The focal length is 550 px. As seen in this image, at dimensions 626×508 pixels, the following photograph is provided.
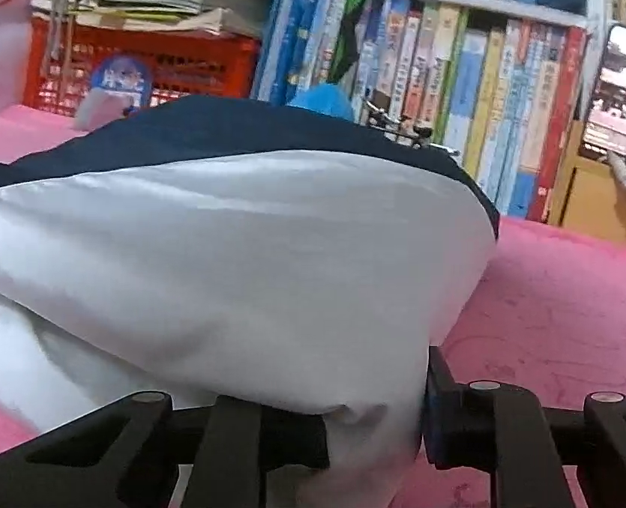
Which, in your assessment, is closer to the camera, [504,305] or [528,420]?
[528,420]

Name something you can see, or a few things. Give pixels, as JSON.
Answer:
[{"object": "garment", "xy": [188, 252]}]

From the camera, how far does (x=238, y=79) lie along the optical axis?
0.608m

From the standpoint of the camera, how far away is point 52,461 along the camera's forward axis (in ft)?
0.239

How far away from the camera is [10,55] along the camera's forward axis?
2.172 ft

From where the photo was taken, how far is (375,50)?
600 mm

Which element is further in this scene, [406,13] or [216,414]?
[406,13]

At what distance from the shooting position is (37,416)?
0.139 metres

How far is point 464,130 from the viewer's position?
0.613 meters

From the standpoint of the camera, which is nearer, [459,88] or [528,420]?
[528,420]

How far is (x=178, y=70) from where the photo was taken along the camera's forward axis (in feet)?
2.068

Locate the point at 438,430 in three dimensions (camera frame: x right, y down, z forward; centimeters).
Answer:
(2.1, 3.1, 9.3)

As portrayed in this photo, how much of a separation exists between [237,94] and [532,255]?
0.361 m

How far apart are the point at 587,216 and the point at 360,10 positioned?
0.332 m

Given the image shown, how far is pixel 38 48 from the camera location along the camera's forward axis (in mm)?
678

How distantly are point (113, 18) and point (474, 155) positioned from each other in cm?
43.5

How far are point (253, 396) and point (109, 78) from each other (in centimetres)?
66.3

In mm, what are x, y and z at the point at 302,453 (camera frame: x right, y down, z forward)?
(-2, 34, 93)
